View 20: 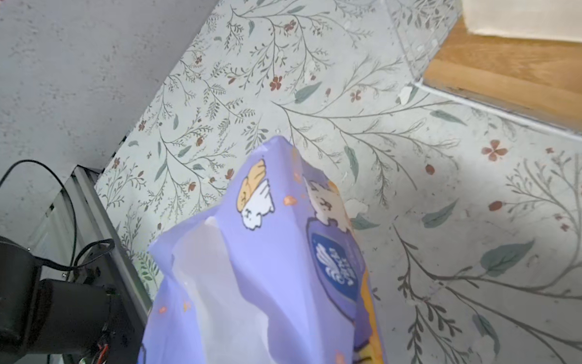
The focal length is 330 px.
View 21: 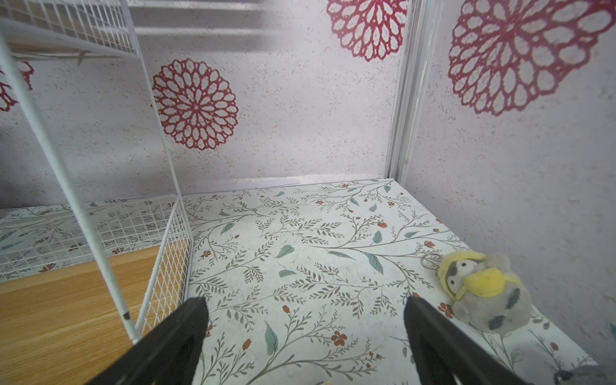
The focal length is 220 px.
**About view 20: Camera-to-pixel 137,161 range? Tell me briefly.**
Close to 485 mm.

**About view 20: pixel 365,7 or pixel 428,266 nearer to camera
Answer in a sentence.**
Pixel 428,266 is the nearer one.

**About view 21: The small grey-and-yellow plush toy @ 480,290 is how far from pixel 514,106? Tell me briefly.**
Close to 238 mm.

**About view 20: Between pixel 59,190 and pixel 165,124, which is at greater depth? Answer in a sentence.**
Pixel 59,190 is the farther one.

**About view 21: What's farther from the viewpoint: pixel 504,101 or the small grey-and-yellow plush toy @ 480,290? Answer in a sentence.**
It's pixel 504,101.

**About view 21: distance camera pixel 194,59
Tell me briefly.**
Approximately 421 mm.

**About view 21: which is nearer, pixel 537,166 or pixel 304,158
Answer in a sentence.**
Pixel 537,166 is nearer the lens.

